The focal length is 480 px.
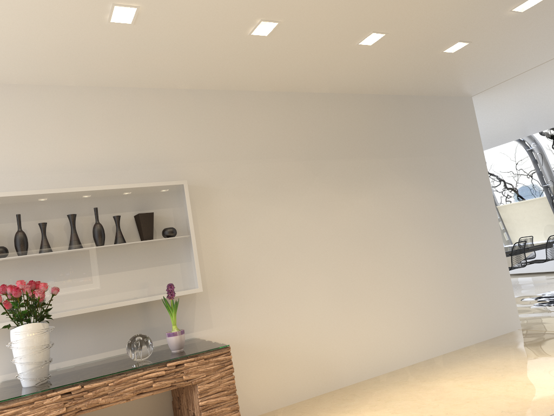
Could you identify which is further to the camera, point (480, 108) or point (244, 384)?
point (480, 108)

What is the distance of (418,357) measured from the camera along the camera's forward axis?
496 centimetres

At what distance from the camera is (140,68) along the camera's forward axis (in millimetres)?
3739

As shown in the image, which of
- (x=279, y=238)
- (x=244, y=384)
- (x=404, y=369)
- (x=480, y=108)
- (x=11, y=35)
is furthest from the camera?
(x=480, y=108)

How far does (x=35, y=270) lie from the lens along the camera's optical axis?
3349mm

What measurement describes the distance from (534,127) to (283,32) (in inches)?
273

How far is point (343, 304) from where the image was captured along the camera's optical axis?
466 centimetres

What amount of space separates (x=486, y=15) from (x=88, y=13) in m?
2.97

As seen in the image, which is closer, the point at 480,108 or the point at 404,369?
the point at 404,369

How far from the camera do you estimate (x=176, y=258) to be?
3.82m

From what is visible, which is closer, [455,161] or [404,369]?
[404,369]

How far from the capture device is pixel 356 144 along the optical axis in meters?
5.08

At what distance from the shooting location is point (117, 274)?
3593 millimetres

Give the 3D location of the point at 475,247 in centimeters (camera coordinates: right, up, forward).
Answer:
(232, -47, 563)

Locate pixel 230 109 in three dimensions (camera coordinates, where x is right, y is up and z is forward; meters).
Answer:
(-0.43, 0.92, 4.46)

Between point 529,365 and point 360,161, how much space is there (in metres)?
2.46

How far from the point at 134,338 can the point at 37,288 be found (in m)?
0.70

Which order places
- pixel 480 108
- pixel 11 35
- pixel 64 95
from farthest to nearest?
pixel 480 108 → pixel 64 95 → pixel 11 35

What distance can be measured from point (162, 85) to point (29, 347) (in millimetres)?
2316

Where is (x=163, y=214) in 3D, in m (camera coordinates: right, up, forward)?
(-0.91, -0.05, 3.83)

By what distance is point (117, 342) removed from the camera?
367cm

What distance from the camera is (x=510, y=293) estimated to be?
5.77 m

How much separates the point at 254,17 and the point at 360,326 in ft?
9.88
